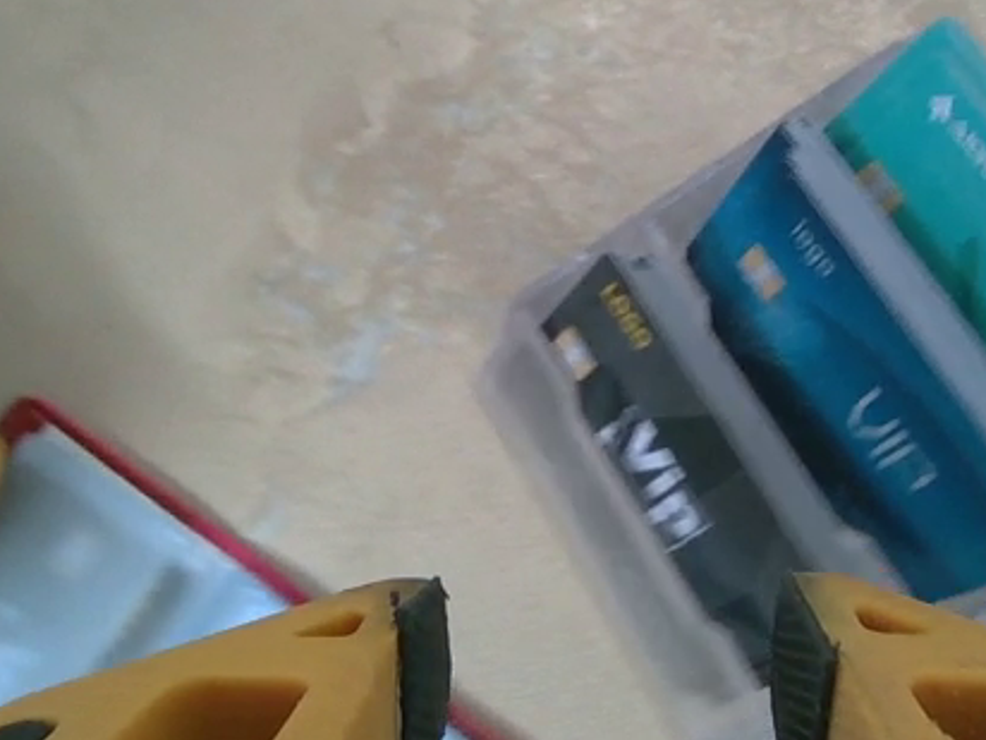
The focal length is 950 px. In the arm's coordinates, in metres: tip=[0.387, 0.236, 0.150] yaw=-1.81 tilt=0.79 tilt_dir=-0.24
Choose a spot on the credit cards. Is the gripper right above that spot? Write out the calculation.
Credit cards: at (850, 393)
Spot straight below the gripper: (614, 604)
Gap right in the image: about 0.045 m
Gap up in the image: about 0.039 m
Image right, in the arm's axes = (cos(yaw), sin(yaw)) = (cos(-1.81), sin(-1.81)) = (-0.237, -0.972)
Image up, in the arm's axes = (-sin(yaw), cos(yaw)) = (0.972, -0.237)
Move = gap right * image right + gap up * image up = 0.045 * (-0.237, -0.972) + 0.039 * (0.972, -0.237) = (0.027, -0.053) m
New position = tip + move = (0.387, 0.236) + (0.027, -0.053) = (0.414, 0.183) m
Distance to move = sqrt(0.027^2 + (-0.053)^2) = 0.059 m
Lined up (within 0.02 m)? 0.059 >= 0.02, so no
